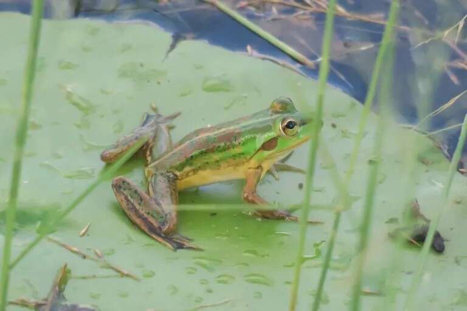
the spot at pixel 456,248–the frog near 206,163 distance ... 9.2 cm.
est. distance the spot at pixel 216,166 to the spot at pixel 74,126 ... 5.3 cm.
distance camera to the frog near 206,163 ... 34.5 cm.
distance camera to the spot at pixel 216,166 ... 34.7 cm.
the spot at pixel 456,248 depth from viewpoint ... 31.6 cm.
